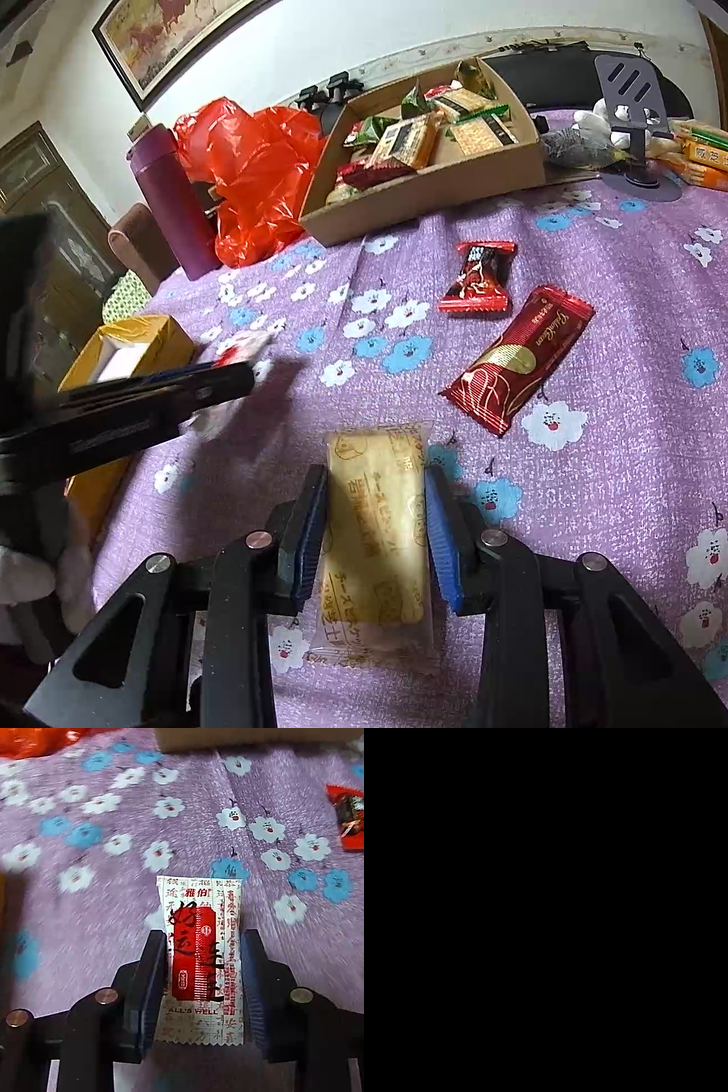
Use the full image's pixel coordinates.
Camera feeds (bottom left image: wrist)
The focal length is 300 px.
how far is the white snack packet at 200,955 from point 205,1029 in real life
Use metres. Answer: 0.029 m.
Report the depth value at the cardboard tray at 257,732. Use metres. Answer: 0.202 m.
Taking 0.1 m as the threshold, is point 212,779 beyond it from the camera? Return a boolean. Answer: True
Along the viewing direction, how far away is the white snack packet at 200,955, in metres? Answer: 0.117 m.
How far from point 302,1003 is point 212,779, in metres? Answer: 0.179 m.
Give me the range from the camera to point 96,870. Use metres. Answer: 0.172 m.
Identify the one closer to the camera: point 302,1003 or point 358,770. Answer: Point 302,1003.
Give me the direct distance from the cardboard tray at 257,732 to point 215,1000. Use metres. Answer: 0.200 m.
